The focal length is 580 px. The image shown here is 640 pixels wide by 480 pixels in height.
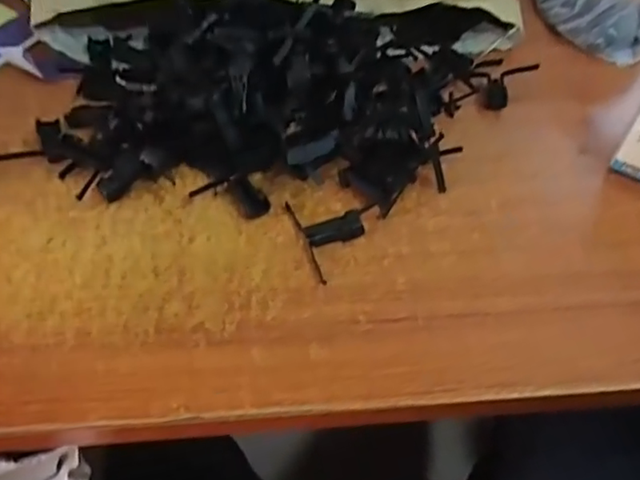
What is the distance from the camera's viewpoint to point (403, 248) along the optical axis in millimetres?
458

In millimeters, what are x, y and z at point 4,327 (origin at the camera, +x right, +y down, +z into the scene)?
(-222, 62, 405)

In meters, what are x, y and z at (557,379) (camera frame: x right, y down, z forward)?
(0.161, 0.095, 0.391)

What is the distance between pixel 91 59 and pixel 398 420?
43.8 cm

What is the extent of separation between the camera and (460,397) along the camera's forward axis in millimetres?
384

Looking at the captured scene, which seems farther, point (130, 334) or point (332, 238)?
point (332, 238)

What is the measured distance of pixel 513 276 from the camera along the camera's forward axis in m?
0.44

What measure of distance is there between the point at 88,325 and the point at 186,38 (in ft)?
0.93

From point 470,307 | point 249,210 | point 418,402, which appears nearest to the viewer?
point 418,402

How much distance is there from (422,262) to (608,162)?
8.24 inches

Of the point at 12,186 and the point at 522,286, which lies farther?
the point at 12,186

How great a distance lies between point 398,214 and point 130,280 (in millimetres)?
219

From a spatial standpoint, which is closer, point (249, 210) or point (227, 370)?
point (227, 370)

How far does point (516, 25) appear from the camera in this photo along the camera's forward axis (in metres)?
0.61

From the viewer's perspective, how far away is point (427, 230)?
1.549 feet

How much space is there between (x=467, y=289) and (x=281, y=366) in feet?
0.50

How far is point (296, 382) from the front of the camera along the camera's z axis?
384 millimetres

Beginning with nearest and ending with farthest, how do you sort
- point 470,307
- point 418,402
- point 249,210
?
point 418,402, point 470,307, point 249,210

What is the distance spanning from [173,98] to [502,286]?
1.038 feet

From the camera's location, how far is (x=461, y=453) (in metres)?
0.91

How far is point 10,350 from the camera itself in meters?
0.40

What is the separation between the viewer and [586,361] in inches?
15.84

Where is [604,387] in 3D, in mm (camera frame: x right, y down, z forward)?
(186, 97, 377)
